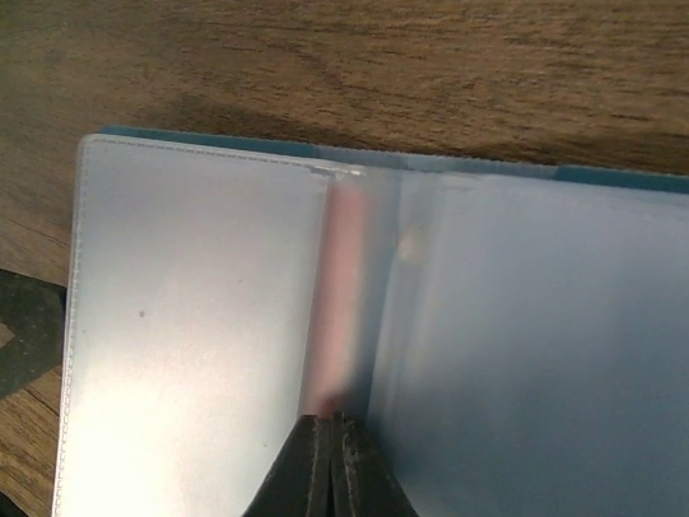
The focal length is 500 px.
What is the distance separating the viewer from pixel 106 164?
0.101 metres

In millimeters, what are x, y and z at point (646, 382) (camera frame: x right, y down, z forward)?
(43, 18, 72)

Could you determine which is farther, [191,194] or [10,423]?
[10,423]

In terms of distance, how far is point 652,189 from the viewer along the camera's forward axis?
0.072 metres

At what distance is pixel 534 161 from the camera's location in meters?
0.080

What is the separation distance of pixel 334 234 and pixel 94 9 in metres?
0.095

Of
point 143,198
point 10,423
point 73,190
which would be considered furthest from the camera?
point 10,423

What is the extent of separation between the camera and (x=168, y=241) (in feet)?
0.328

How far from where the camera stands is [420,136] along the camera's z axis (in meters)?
0.088

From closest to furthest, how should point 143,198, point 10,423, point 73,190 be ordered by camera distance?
point 143,198 → point 73,190 → point 10,423

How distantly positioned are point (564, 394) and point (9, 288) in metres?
0.110

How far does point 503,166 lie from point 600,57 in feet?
0.066

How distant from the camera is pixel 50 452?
0.151 metres

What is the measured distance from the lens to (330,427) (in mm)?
89

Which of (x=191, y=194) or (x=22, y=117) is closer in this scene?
(x=191, y=194)

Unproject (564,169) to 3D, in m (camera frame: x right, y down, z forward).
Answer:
(0.034, -0.014, 0.078)

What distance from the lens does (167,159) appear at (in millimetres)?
99

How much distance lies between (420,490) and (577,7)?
8.2 cm

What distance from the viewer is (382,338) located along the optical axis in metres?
0.091

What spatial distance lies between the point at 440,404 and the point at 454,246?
2.7 cm

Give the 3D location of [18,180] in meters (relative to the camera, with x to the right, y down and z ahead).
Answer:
(-0.101, -0.024, 0.149)
